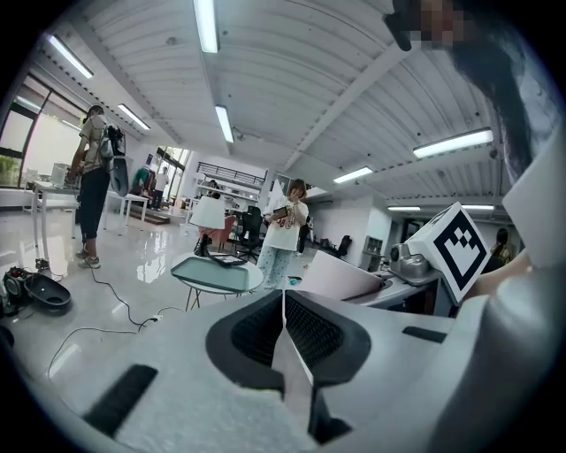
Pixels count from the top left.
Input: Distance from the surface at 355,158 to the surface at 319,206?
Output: 3.840 m
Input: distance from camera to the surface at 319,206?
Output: 6.595 m
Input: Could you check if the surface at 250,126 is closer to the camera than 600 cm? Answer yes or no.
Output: yes
